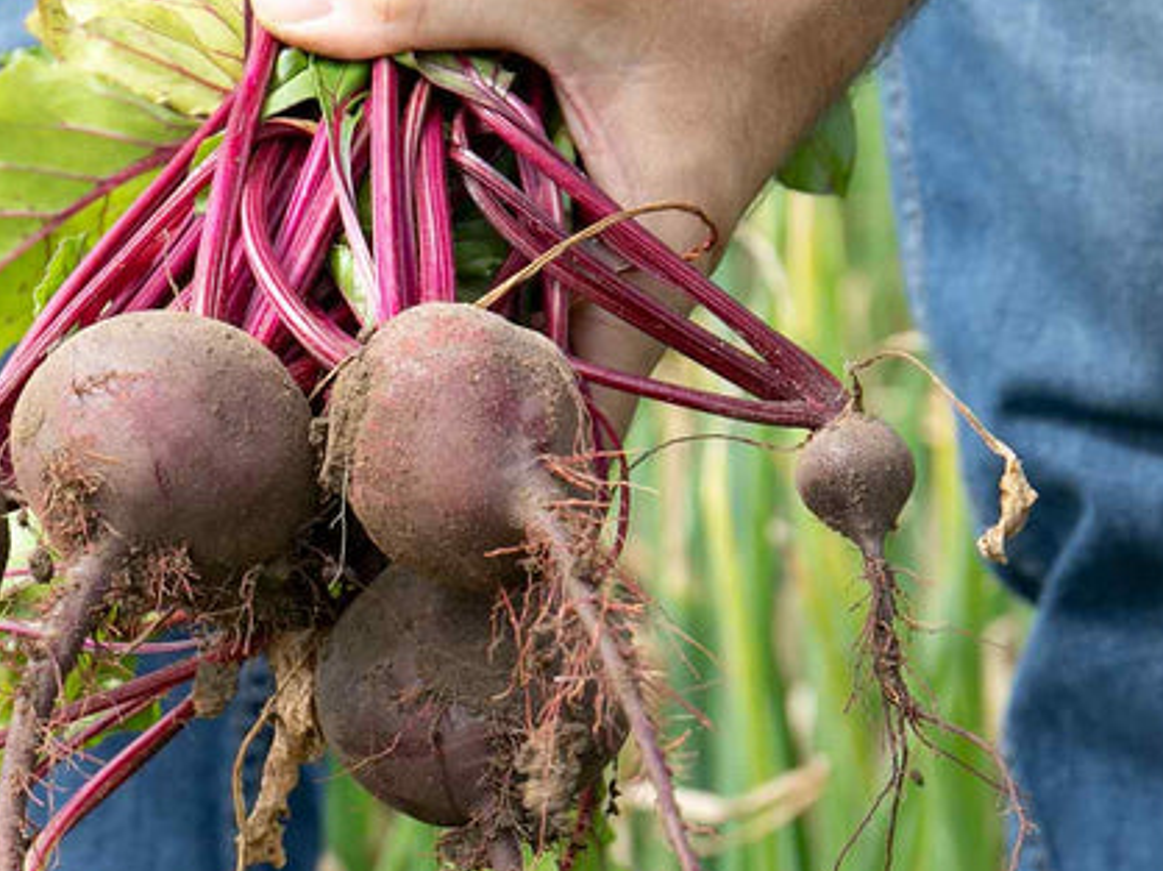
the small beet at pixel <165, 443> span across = 0.05 m
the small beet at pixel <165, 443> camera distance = 0.64 m
